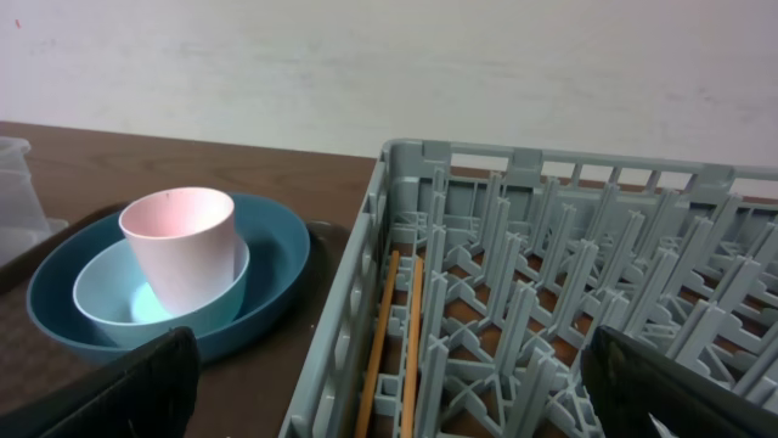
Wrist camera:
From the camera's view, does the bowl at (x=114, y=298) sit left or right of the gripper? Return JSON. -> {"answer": "left"}
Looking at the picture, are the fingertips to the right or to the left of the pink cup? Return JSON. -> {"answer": "right"}
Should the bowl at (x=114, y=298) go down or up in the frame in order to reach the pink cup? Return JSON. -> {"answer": "up"}
